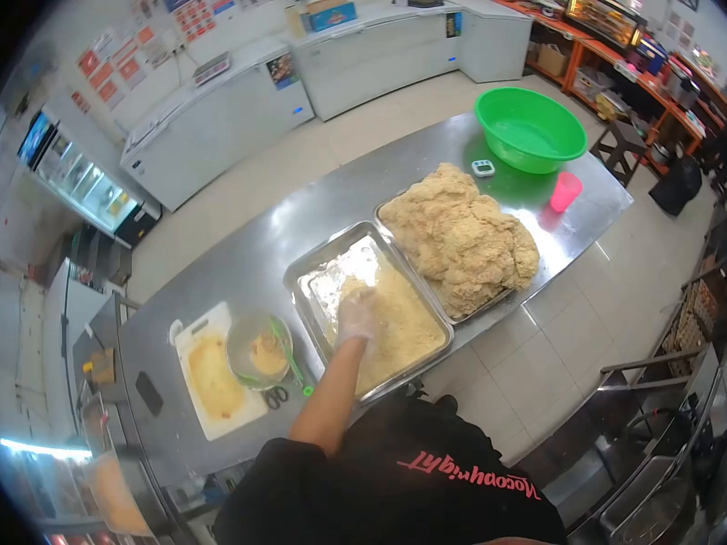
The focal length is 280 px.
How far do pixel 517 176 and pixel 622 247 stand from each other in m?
1.70

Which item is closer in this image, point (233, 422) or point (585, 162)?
point (233, 422)

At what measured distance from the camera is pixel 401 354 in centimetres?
59.9

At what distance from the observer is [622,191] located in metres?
0.64

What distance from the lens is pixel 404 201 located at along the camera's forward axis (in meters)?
0.64

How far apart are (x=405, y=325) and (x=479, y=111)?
2.288 ft

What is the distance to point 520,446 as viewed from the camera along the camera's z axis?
1.06 m

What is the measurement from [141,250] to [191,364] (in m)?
2.31

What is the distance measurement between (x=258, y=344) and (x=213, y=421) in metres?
0.27

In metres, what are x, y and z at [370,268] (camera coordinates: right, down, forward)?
(0.018, -0.010, 0.703)

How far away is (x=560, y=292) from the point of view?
134.4 cm

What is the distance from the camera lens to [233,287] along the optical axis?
77.7 cm

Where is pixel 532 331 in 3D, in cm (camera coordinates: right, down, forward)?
(92.3, 32.3, 130.5)

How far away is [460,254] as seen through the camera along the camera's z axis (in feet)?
1.76

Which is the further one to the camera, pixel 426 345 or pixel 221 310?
pixel 221 310

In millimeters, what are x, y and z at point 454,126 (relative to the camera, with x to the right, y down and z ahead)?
(316, -531, 867)

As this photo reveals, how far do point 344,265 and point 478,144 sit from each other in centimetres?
60.9

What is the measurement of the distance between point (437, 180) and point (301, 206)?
17.92 inches

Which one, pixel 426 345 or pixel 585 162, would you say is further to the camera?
pixel 585 162

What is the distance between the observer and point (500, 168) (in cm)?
77.7

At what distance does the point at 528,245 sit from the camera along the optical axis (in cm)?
54.3
